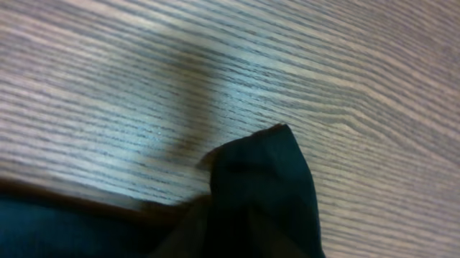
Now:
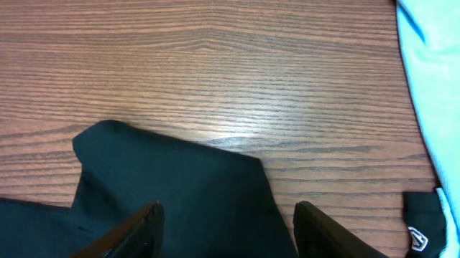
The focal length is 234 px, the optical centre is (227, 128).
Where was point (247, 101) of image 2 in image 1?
[378, 222]
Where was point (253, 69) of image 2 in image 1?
[401, 177]
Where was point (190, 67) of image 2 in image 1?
[313, 152]
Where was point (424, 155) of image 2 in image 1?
out of view
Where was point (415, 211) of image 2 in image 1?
out of view
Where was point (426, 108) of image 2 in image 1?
out of view
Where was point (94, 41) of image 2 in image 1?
[135, 45]
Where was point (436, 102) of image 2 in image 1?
out of view
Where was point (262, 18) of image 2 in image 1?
[440, 100]
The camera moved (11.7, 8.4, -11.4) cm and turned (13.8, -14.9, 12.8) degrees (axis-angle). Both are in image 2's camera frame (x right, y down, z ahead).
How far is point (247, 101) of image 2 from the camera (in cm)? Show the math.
Same point in image 1: (378, 222)
Lens distortion: small
With the camera's turn undone = (378, 222) rotated by (-13.8, 14.9, -12.8) degrees = (555, 273)
Shift in x = 555 - 247 = 308 px
Pixels from centre = 555 - 227 = 328 px
Depth = (focal length * move right - pixels from centre * move ahead) / shift = (234 * 11.7 - 328 * (-11.4)) / 308 = (2737.8 - (-3739.2)) / 308 = 6477 / 308 = 21.0 cm
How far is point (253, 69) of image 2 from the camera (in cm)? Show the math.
Same point in image 1: (401, 177)
Lens distortion: small
With the camera's turn undone = (401, 177) rotated by (-13.8, 14.9, -12.8) degrees = (560, 200)
Shift in x = 560 - 253 = 307 px
Pixels from centre = 560 - 227 = 333 px
Depth = (focal length * move right - pixels from centre * move ahead) / shift = (234 * 11.7 - 333 * (-11.4)) / 307 = (2737.8 - (-3796.2)) / 307 = 6534 / 307 = 21.3 cm
